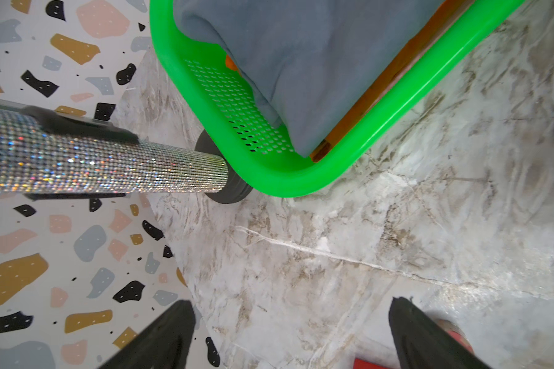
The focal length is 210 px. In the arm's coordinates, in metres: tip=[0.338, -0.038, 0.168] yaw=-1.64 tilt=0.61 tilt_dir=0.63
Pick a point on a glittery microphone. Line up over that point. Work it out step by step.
Glittery microphone: at (111, 167)
Spot straight below the gripper: (349, 235)
Offset right in the image: about -0.118 m
Offset up in the image: about 0.065 m
Image right, in the arm's axes = (cos(yaw), sin(yaw)) = (cos(-1.64), sin(-1.64)) = (-0.069, -0.998)
Image up, in the arm's axes = (-sin(yaw), cos(yaw)) = (0.998, -0.069)
Move = offset right * image right + offset up * image up = -0.118 * (-0.069, -0.998) + 0.065 * (0.998, -0.069) = (0.073, 0.113) m
Target = tip + move = (0.338, -0.038) + (0.073, 0.113) = (0.411, 0.075) m
Length of the move = sqrt(0.073^2 + 0.113^2) = 0.135 m
Lined up before the move (within 0.02 m)? 0.135 >= 0.02, so no
